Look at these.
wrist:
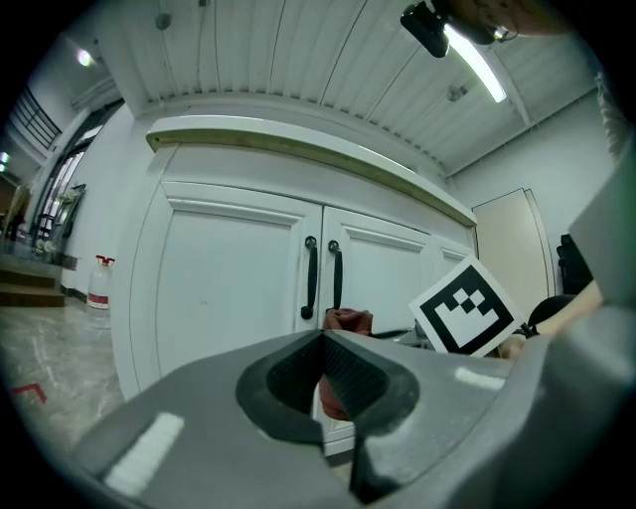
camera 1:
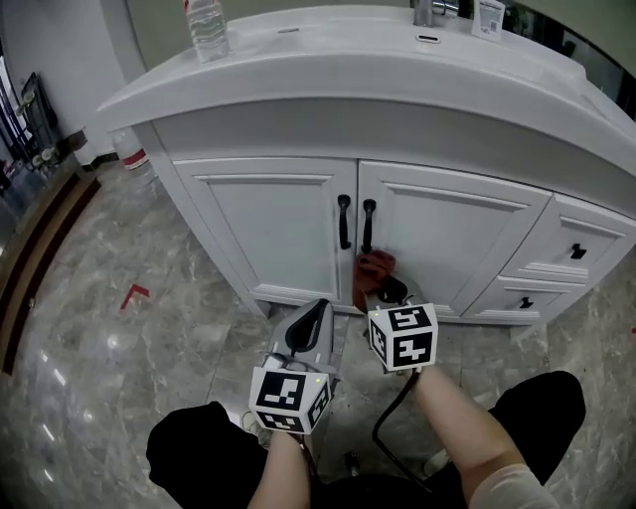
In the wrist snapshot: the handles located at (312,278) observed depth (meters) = 0.199
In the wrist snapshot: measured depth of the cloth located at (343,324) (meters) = 0.176
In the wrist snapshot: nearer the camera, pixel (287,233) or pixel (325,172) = pixel (287,233)
